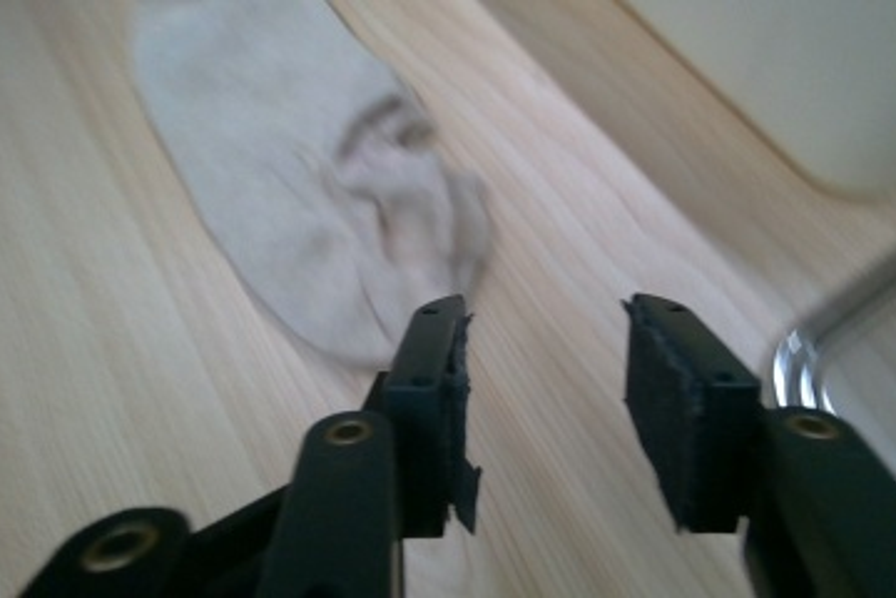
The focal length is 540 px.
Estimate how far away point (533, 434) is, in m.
0.164
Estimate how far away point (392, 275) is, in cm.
18.4
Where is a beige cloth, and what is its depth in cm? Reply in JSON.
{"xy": [342, 218], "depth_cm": 19.3}
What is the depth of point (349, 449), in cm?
6.4
